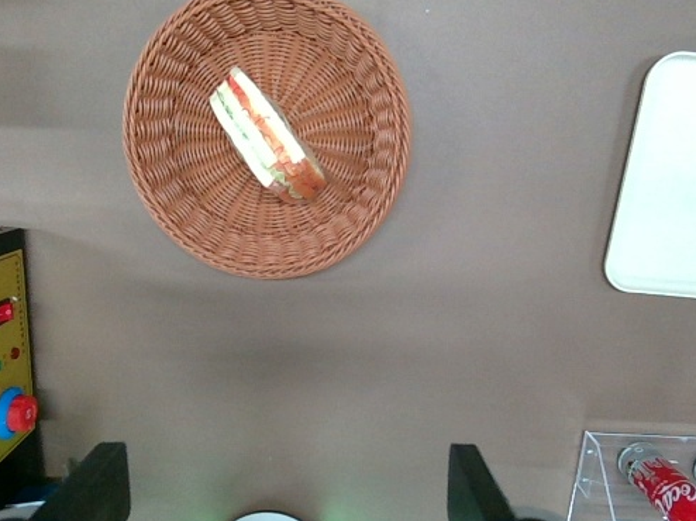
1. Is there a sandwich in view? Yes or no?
Yes.
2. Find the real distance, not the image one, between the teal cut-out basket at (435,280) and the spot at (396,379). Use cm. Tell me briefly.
I don't see a teal cut-out basket.
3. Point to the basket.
(181,199)
